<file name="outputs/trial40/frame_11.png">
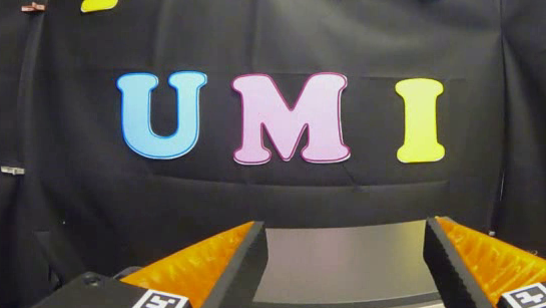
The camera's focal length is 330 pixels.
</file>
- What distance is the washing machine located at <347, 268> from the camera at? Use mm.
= 437
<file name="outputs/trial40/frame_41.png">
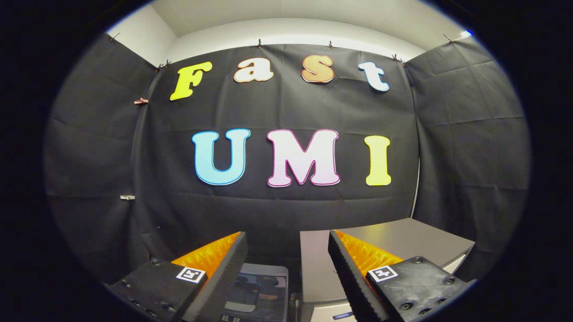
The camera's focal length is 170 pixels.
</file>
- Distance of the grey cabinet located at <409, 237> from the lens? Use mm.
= 287
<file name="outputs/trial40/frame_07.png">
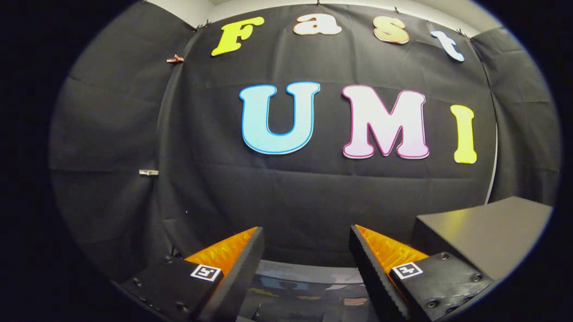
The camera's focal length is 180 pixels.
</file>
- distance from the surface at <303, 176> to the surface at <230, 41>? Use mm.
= 913
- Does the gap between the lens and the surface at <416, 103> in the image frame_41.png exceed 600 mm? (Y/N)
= Y
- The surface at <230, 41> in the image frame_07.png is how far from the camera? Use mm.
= 733
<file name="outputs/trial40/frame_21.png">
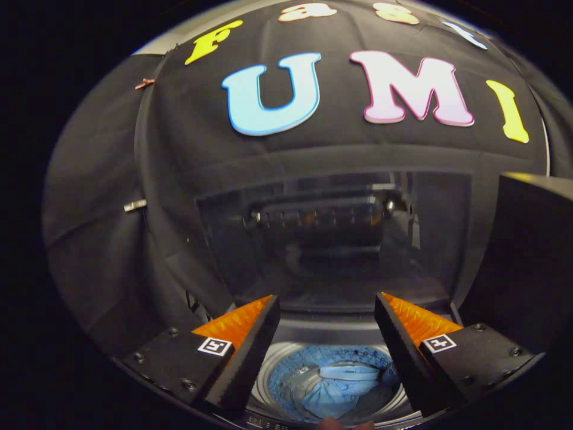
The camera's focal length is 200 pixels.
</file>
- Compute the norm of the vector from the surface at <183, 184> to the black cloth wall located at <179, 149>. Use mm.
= 156
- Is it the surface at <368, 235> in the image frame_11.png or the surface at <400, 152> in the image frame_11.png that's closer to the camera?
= surface at <368, 235> in the image frame_11.png
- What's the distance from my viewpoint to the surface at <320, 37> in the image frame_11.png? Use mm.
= 982
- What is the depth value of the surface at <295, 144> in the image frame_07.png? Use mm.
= 659
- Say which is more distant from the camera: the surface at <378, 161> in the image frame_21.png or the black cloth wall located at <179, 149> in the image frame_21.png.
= black cloth wall located at <179, 149> in the image frame_21.png
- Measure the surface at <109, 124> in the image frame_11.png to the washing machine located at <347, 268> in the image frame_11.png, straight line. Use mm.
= 962
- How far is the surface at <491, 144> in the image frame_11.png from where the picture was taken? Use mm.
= 943
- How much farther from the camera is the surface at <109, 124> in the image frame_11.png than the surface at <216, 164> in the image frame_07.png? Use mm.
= 324
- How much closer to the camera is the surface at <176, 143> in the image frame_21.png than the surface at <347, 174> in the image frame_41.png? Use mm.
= 187
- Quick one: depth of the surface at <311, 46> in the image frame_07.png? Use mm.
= 637
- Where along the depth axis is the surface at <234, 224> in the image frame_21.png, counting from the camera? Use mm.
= 629
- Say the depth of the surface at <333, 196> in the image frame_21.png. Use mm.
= 509
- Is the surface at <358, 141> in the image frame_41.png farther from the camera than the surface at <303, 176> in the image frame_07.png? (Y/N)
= Y
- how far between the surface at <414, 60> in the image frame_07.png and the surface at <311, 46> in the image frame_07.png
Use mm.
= 498
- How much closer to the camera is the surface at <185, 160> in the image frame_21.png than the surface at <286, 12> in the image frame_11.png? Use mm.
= 340
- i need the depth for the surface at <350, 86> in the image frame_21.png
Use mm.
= 412
